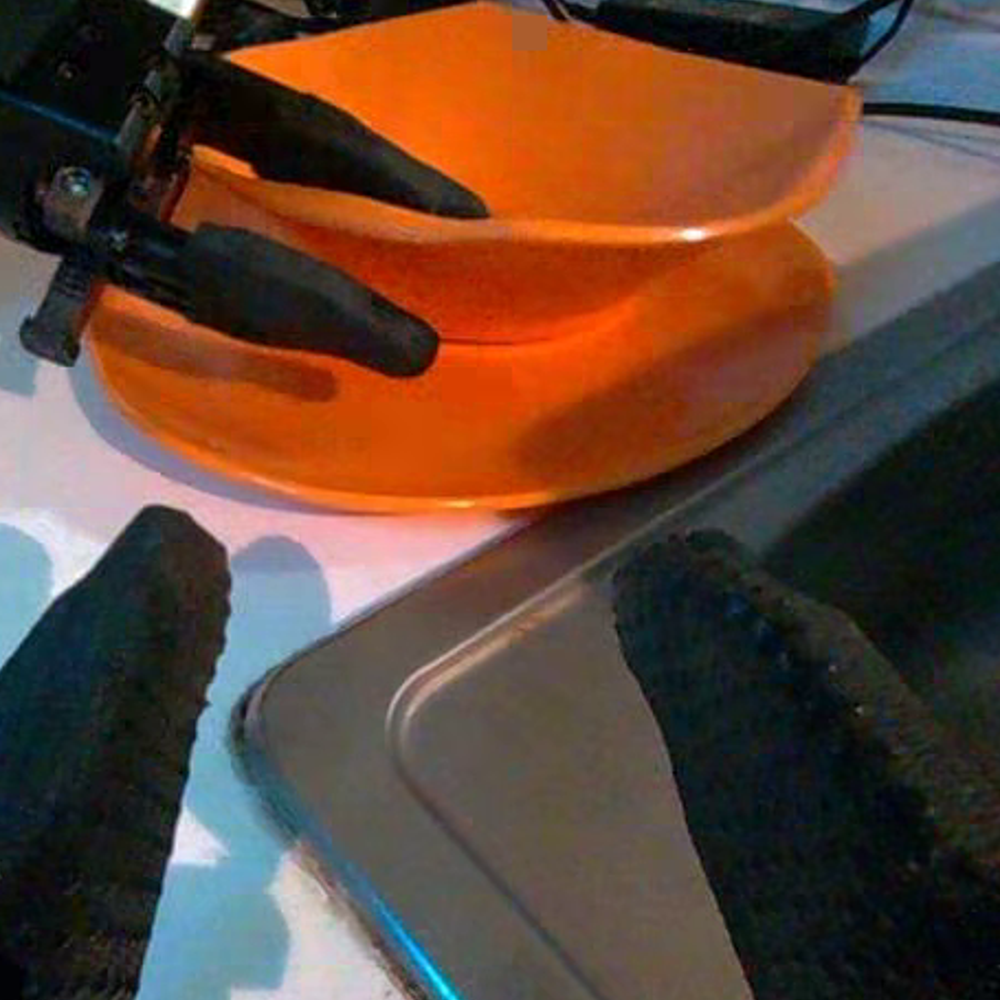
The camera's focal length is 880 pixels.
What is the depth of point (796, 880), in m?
0.069
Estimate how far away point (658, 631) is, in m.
0.095
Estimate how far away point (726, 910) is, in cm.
7.9
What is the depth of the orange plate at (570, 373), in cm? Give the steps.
True span ≈ 19.3 cm
Opposite edges: (129, 417), (816, 350)
Span in pixels = sqrt((816 - 129)^2 + (417 - 350)^2) = 690 px
Depth = focal length * true span / span in pixels = 880 * 19.3 / 690 = 24.6 cm
